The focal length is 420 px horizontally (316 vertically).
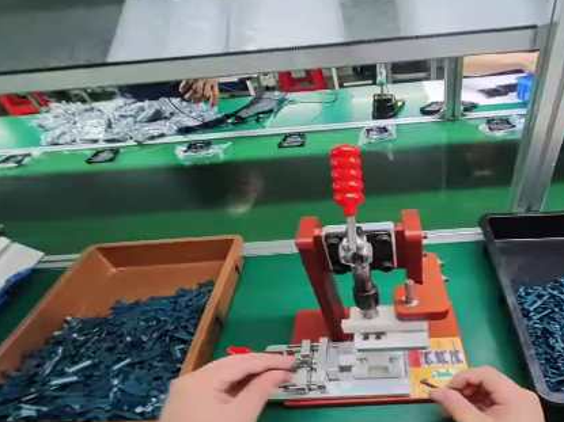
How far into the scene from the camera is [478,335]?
48.6 cm

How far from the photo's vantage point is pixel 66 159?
137.0cm

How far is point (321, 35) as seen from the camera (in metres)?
0.541

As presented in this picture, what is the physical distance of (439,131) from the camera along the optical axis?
119.6 cm

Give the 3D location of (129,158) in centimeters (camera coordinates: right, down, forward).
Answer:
(-39.8, -17.8, 132.6)

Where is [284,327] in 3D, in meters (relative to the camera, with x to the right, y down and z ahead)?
(0.005, 0.210, 0.562)

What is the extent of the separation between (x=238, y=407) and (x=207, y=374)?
43mm

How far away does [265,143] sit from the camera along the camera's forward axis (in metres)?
1.210

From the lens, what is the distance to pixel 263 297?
2.053 feet

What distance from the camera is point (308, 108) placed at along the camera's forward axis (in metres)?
1.531

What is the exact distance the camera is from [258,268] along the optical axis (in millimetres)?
694

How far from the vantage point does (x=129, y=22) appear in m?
0.615

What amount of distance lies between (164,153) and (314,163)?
0.425m

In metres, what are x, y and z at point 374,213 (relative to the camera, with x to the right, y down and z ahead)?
(0.270, 0.009, 1.203)
